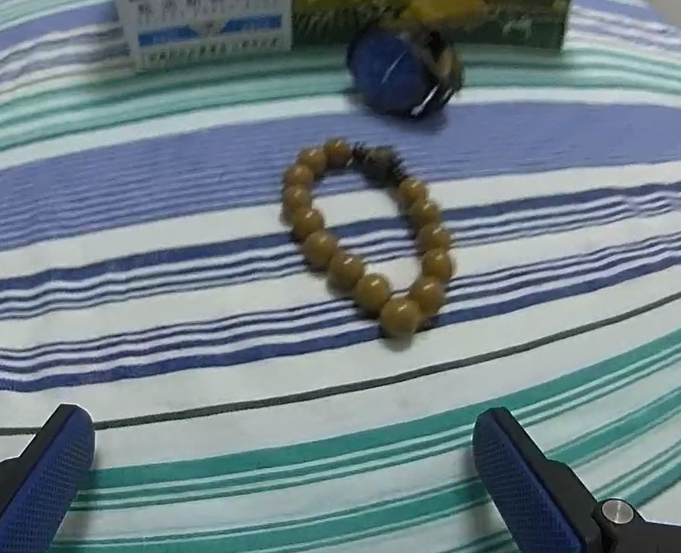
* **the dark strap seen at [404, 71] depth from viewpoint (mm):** 189
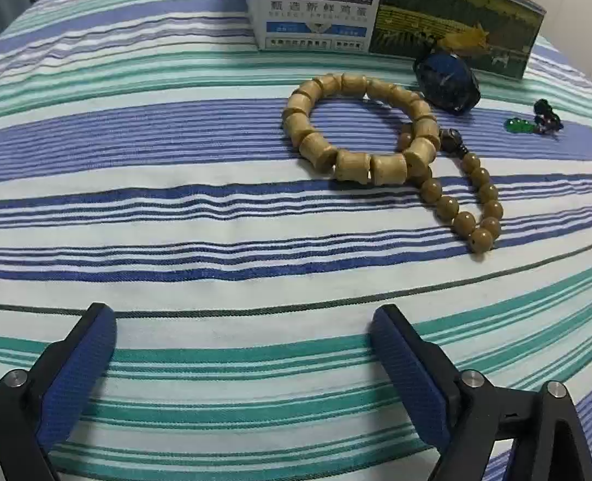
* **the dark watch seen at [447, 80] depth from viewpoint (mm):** 190
